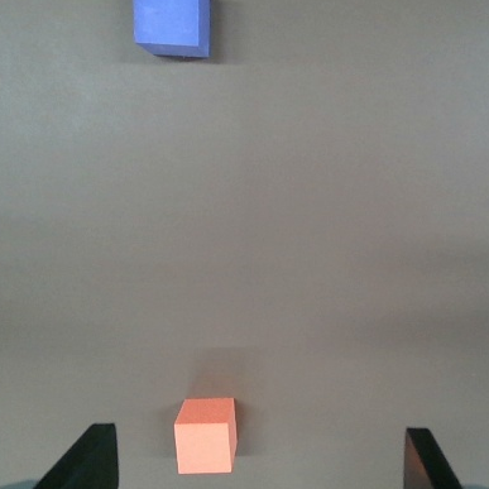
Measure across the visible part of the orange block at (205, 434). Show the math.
Actual size ~ 8.3 cm
Edge pixels: (204, 399), (207, 473)
Apparent size = sqrt((207 - 204)**2 + (473 - 399)**2) = 74 px
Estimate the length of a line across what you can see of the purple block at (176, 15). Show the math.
Actual size ~ 7.2 cm
Edge pixels: (133, 15), (210, 15)
Apparent size = 210 - 133 = 77 px
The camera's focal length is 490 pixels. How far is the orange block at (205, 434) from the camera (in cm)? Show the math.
Distance = focal length * actual size / apparent size = 490 * 8.3 / 74 = 55.0 cm
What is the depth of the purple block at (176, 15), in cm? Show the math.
Distance = focal length * actual size / apparent size = 490 * 7.2 / 77 = 45.8 cm
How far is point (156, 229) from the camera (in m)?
0.55
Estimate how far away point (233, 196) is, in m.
0.54
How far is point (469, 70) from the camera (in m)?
0.51
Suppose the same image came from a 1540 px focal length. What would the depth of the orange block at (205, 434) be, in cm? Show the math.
Distance = focal length * actual size / apparent size = 1540 * 8.3 / 74 = 172.7 cm
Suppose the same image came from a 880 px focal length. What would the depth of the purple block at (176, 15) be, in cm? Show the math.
Distance = focal length * actual size / apparent size = 880 * 7.2 / 77 = 82.3 cm
